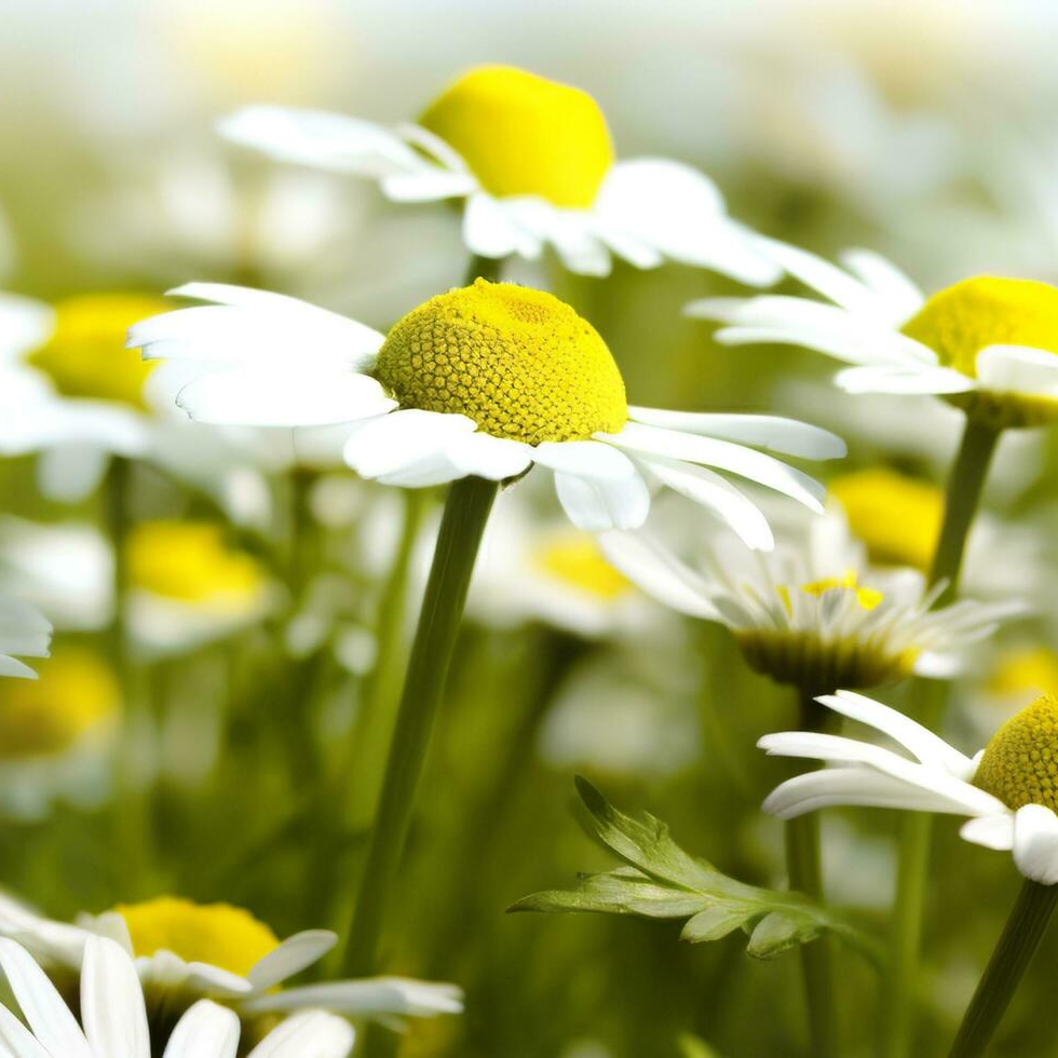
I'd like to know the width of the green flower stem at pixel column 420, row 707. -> Approx. 2 mm.
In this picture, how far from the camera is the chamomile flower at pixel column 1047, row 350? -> Approx. 119 mm.
